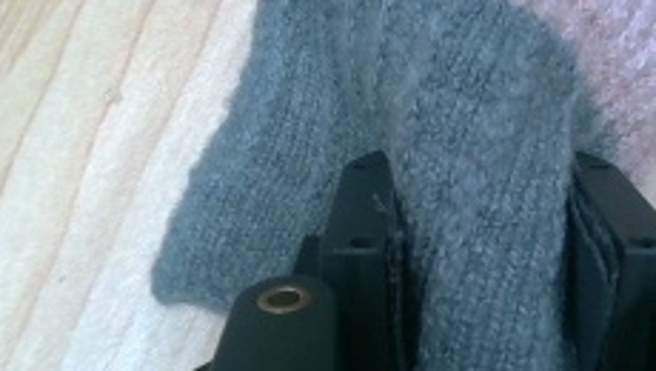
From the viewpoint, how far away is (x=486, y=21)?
80 mm

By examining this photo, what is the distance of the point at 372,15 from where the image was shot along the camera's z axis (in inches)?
3.54

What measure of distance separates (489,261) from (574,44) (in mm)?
33

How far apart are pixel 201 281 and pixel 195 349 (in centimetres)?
1.9

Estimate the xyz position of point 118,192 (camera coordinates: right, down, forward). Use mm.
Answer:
(-44, 2, 141)

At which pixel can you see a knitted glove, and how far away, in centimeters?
[500, 87], 7.8 centimeters

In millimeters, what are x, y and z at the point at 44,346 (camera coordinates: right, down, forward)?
(-56, 33, 135)

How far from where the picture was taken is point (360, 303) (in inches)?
2.90

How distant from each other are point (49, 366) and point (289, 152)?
0.07 meters

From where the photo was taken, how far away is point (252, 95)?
0.12 m

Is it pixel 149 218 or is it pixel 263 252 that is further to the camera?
pixel 149 218

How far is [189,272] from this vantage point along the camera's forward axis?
0.405 ft

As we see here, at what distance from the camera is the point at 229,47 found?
14.6cm

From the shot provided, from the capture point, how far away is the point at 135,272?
5.34 inches

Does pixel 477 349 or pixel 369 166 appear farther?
pixel 369 166

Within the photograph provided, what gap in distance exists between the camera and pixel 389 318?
0.07 metres

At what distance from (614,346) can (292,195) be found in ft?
0.18

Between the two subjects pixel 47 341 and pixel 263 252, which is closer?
pixel 263 252
